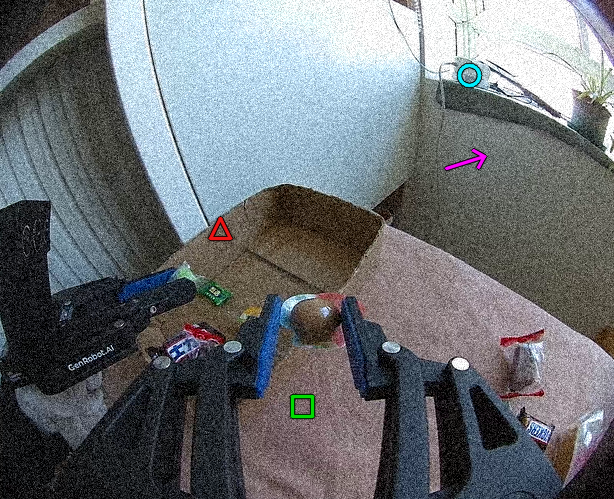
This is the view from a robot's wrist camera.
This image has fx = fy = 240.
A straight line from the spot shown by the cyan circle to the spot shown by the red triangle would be 692 millimeters long.
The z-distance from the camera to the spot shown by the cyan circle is 396 millimeters.
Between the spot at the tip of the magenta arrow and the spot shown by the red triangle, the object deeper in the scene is the spot at the tip of the magenta arrow.
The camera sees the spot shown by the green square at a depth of 169 millimeters.
